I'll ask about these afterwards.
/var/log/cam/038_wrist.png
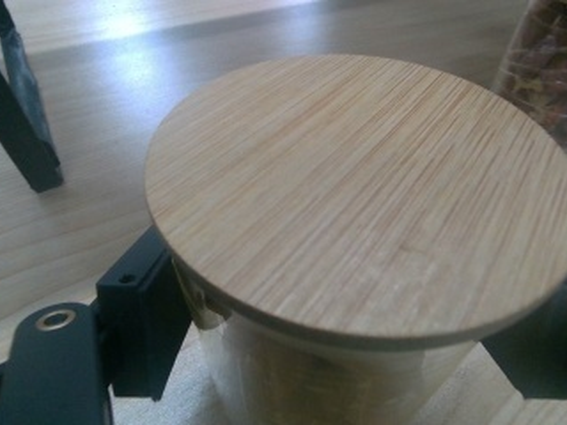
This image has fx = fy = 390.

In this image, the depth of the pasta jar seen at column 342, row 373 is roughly 53 millimeters.
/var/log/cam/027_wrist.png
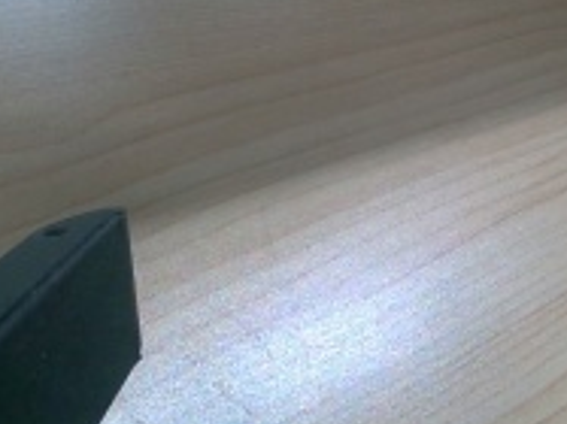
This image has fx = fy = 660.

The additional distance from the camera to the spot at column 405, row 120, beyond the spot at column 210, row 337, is 43 millimeters.
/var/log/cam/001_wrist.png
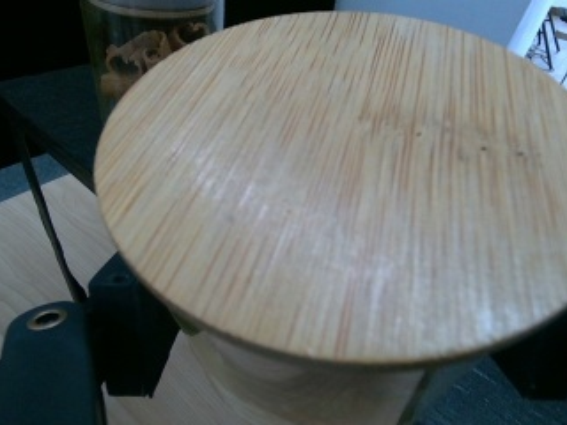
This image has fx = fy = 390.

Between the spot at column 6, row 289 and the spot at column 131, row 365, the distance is 351 millimeters.
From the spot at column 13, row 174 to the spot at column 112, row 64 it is 1322 millimeters.
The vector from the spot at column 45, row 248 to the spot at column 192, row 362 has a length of 201 millimeters.
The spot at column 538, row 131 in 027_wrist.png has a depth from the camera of 157 millimeters.
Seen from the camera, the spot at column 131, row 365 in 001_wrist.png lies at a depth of 85 millimeters.
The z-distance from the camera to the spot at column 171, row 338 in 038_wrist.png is 77 millimeters.
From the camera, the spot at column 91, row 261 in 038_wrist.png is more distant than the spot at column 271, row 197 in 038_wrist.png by 100 millimeters.
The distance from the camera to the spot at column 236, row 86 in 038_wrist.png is 77 millimeters.
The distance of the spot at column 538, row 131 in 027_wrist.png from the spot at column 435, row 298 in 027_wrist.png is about 64 millimeters.
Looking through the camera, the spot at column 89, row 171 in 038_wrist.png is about 192 millimeters away.
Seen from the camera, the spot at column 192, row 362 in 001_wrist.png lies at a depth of 324 millimeters.
